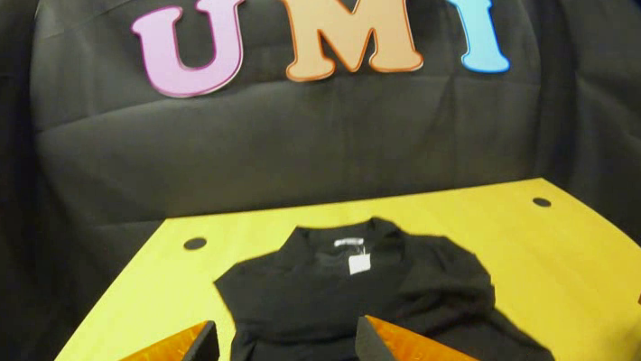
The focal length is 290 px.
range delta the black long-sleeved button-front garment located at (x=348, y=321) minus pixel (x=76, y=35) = -214 millimeters
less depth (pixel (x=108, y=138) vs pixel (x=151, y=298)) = pixel (x=151, y=298)
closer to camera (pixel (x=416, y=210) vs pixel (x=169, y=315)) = pixel (x=169, y=315)
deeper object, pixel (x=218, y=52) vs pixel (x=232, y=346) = pixel (x=218, y=52)
